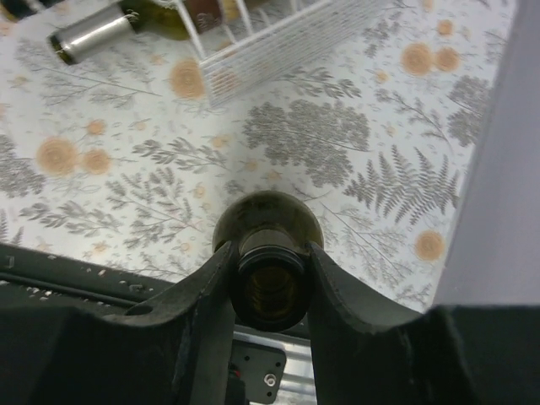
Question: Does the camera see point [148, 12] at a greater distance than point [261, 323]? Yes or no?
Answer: yes

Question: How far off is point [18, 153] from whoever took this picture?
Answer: about 361 mm

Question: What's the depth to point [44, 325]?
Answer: about 32 mm

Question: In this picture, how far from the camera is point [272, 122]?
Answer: about 395 mm

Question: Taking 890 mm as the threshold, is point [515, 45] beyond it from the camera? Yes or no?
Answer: no

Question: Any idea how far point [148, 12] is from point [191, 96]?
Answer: about 105 mm

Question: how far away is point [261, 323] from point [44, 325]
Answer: about 84 mm

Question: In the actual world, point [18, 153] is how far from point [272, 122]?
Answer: about 286 mm

